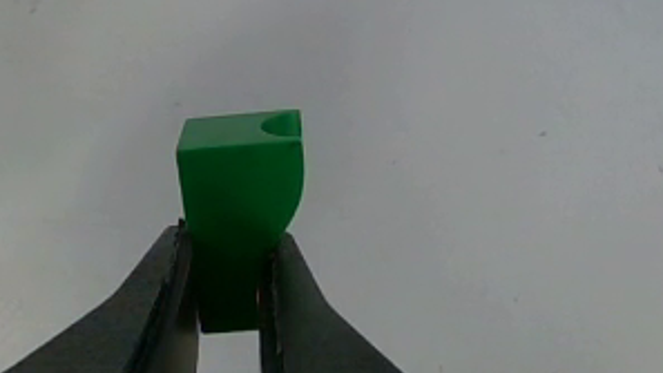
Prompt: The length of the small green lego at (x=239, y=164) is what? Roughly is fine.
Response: 3 cm

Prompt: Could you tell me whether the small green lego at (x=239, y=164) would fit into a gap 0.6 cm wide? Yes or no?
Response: No

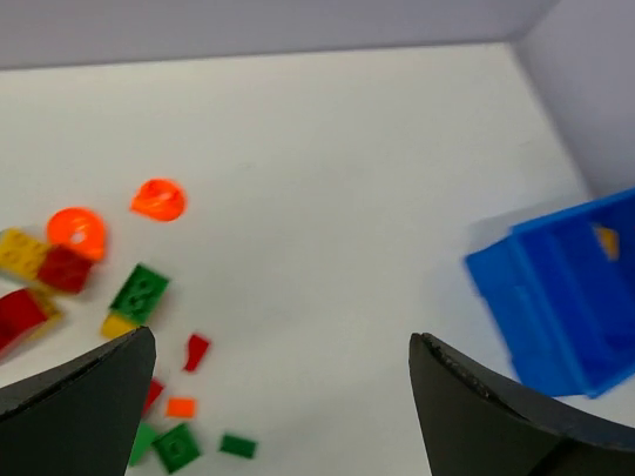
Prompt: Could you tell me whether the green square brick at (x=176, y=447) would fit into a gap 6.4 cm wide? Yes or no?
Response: Yes

